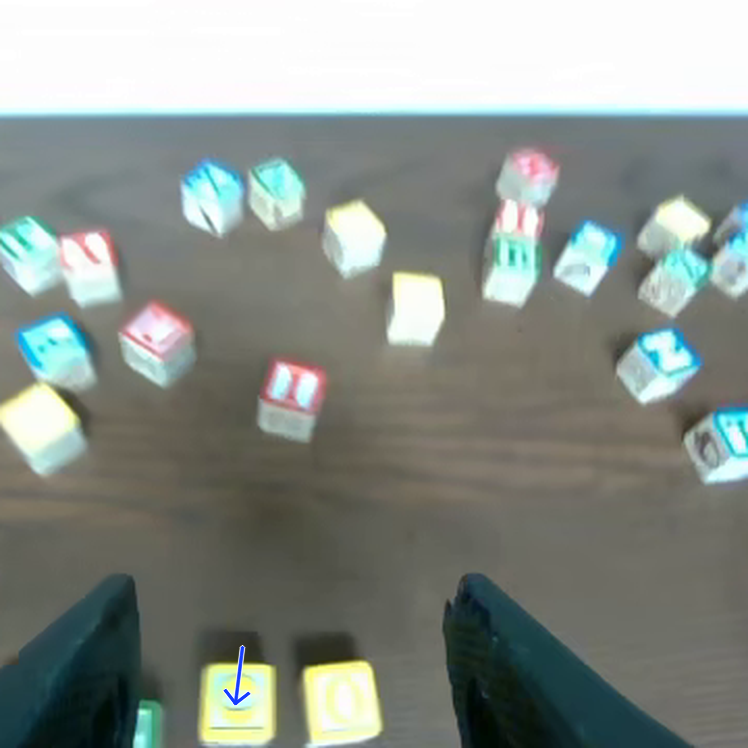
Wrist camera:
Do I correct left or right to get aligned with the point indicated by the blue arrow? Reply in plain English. With the gripper as reference, the point indicated by the blue arrow sits to the left.
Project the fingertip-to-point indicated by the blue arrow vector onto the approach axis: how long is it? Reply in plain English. The forward offset of the point indicated by the blue arrow from the gripper's fingertips along the gripper's pointing direction is 12.3 cm.
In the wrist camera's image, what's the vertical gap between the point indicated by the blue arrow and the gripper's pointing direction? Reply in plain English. For the arm to point straight at the point indicated by the blue arrow, its up/down shift in the gripper's own frame is 17.7 cm down.
